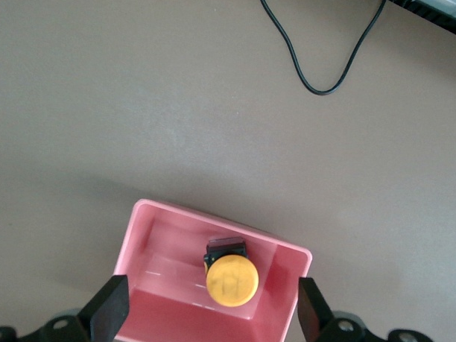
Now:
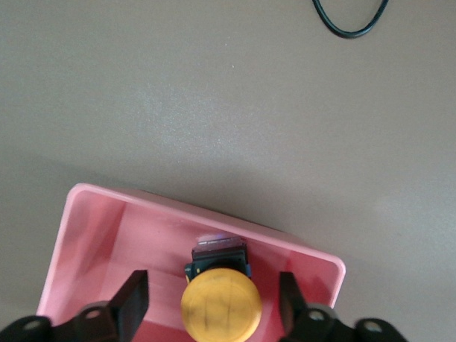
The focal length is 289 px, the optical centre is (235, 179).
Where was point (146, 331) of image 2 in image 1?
[170, 305]
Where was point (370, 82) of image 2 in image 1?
[335, 126]
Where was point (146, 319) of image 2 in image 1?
[169, 297]
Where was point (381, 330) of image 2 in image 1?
on the gripper
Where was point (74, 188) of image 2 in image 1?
[138, 202]
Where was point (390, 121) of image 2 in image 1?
[349, 155]
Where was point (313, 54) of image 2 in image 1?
[295, 106]
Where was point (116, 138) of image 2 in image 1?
[151, 163]
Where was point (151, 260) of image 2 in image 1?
[174, 253]
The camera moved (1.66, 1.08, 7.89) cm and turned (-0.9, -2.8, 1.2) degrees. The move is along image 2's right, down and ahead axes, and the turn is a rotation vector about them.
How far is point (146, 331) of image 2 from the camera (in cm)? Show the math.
Same point in image 1: (170, 305)
Lens distortion: small
Without the rotation = (170, 305) rotated by (0.9, 2.8, -1.2) degrees = (188, 300)
Disparity in x = 188 - 146 = 42 px
Pixels from centre = 188 - 235 = -47 px
Depth = (focal length * move right - pixels from centre * move ahead) / disparity = (289 * 1.66 - (-47) * 7.89) / 42 = (479.74 - (-370.83)) / 42 = 850.57 / 42 = 20.3 cm
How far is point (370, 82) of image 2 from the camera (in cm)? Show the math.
Same point in image 1: (335, 126)
Lens distortion: small
Without the rotation = (335, 126) rotated by (0.9, 2.8, -1.2) degrees = (350, 118)
Disparity in y = 118 - 82 = 36 px
Pixels from centre = 118 - 179 = -61 px
Depth = (focal length * move down - pixels from centre * move ahead) / disparity = (289 * 1.08 - (-61) * 7.89) / 36 = (312.12 - (-481.29)) / 36 = 793.41 / 36 = 22.0 cm
